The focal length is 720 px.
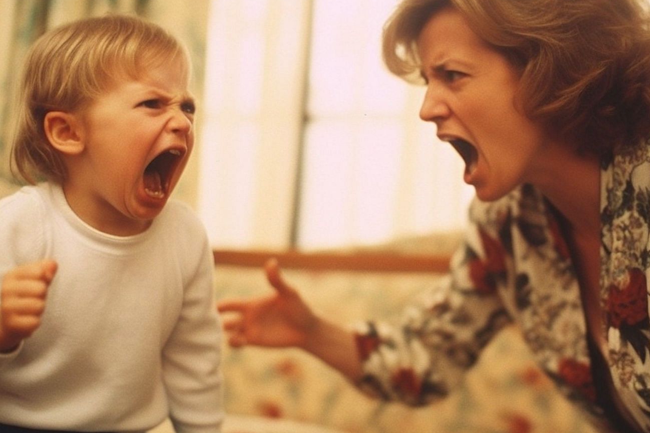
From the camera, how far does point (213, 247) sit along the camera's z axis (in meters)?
2.12

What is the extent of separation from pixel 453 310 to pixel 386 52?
1.61 ft

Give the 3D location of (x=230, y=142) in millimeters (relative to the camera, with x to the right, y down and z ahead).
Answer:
(-303, -239, 2354)

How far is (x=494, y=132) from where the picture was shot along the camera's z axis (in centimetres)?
106

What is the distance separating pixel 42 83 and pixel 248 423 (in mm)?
853

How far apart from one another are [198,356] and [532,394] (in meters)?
0.91

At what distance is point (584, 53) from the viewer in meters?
1.03

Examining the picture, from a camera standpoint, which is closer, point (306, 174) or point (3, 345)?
point (3, 345)

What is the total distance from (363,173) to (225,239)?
1.61ft

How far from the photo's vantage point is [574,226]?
1158 millimetres

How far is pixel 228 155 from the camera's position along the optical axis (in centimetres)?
235

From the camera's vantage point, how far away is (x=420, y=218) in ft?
6.90

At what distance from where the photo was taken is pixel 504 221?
1276mm

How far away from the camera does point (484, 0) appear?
3.44ft

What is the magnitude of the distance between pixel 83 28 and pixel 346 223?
1372mm

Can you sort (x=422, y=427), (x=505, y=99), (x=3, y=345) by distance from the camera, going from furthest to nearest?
(x=422, y=427)
(x=505, y=99)
(x=3, y=345)

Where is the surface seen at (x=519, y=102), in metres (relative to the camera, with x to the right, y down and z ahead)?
(0.28, -0.17, 1.05)

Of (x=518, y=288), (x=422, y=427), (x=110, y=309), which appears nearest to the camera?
(x=110, y=309)

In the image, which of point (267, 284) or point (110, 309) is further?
point (267, 284)

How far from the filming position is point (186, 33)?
7.34ft

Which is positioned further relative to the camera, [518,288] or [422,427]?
[422,427]

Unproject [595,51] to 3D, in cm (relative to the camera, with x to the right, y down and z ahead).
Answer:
(39, -24, 103)

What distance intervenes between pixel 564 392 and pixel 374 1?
1.48m
